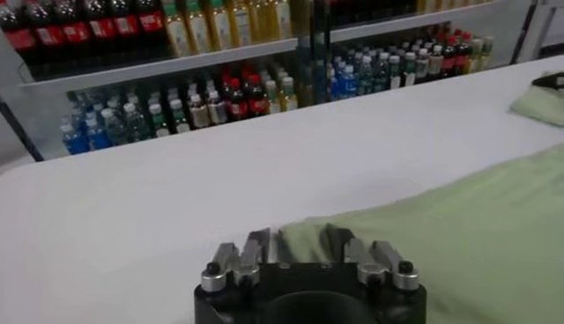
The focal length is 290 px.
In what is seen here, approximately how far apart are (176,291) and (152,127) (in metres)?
1.001

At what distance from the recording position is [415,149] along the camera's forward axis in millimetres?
310

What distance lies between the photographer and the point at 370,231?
0.742 feet

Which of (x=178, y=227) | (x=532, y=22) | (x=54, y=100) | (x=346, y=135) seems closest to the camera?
(x=178, y=227)

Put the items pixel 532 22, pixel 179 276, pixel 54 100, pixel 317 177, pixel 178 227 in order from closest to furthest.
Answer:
pixel 179 276 < pixel 178 227 < pixel 317 177 < pixel 54 100 < pixel 532 22

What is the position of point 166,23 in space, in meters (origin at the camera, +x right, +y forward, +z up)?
(-0.366, 0.916, 0.455)

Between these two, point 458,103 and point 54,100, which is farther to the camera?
point 54,100

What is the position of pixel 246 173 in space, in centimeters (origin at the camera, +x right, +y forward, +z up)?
(-3.7, 29.8, -0.6)

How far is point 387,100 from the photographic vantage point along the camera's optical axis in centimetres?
40.3

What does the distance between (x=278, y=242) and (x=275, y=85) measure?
0.984 m

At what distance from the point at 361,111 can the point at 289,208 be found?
0.196 meters

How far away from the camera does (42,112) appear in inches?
37.10

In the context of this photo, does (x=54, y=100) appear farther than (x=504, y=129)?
Yes

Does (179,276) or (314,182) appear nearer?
(179,276)

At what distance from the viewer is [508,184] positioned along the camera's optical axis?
0.256m

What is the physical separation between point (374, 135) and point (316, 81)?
0.791 meters

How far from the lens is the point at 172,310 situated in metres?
0.187

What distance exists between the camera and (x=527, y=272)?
7.45 inches

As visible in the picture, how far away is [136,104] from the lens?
1039 mm

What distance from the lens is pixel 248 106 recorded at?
1.134m

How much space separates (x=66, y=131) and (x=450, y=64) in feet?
5.152

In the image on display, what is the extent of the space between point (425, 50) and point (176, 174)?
4.284ft

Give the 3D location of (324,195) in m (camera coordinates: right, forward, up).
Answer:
(0.039, 0.264, -0.026)
